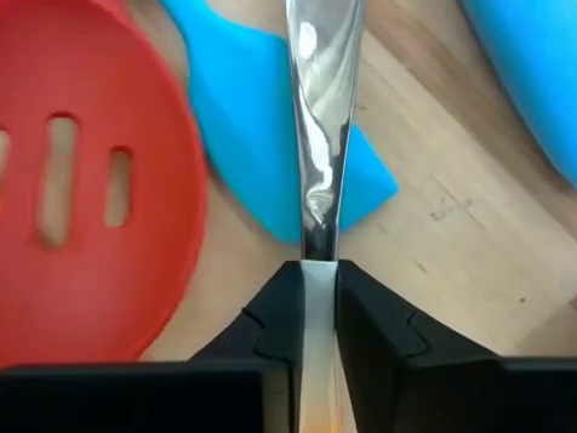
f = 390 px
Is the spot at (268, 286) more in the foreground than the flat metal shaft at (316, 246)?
Yes.
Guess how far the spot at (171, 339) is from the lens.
Approximately 13 cm.
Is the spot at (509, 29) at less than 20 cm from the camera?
Yes.
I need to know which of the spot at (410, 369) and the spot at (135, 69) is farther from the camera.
The spot at (135, 69).
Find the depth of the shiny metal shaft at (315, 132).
Approximately 11 cm.
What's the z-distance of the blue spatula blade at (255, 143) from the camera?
Approximately 12 cm.
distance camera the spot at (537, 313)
Approximately 12 cm.
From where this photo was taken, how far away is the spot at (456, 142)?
Approximately 12 cm.
